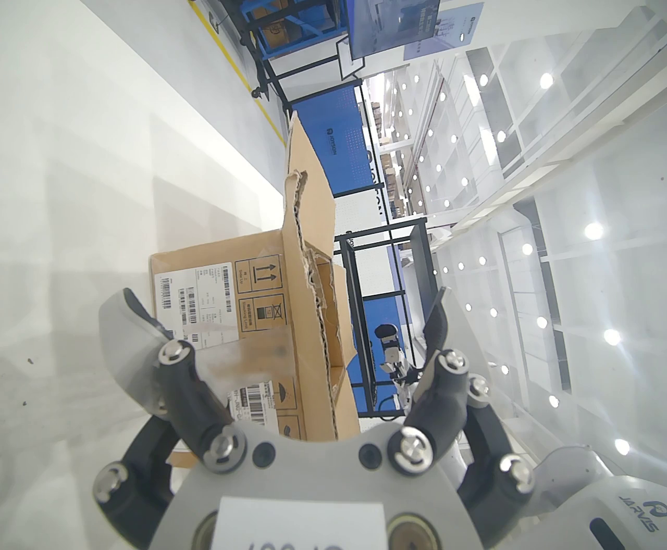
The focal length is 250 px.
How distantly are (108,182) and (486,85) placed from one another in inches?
224.68

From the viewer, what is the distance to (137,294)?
9.67 inches

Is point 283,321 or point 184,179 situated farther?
point 184,179

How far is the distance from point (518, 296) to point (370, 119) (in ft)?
13.53

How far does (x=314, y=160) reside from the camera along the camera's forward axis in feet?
1.05

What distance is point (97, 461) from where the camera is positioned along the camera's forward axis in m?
0.18

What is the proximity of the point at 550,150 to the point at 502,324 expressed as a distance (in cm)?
321.6

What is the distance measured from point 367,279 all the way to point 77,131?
3.09 meters

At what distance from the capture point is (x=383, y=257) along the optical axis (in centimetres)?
312.0

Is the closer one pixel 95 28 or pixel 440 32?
pixel 95 28

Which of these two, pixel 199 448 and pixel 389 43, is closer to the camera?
pixel 199 448

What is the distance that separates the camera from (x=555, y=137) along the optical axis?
3.27 m

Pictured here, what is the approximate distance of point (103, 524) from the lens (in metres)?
0.17

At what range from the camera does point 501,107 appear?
12.691ft

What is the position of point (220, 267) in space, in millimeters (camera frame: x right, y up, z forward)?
(-99, 12, 249)

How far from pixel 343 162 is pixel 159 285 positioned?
135.82 inches

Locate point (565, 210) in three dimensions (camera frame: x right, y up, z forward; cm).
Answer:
(375.8, 105.1, 357.6)

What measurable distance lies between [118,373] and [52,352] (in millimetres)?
161

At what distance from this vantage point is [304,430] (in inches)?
8.77

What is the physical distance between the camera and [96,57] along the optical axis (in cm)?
22.9

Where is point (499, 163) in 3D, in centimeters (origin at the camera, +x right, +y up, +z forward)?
(313.7, 201.1, 417.7)

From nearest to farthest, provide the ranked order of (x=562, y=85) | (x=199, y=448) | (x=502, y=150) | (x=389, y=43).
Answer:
(x=199, y=448)
(x=389, y=43)
(x=562, y=85)
(x=502, y=150)

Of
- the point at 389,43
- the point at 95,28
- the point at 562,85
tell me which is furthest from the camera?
the point at 562,85
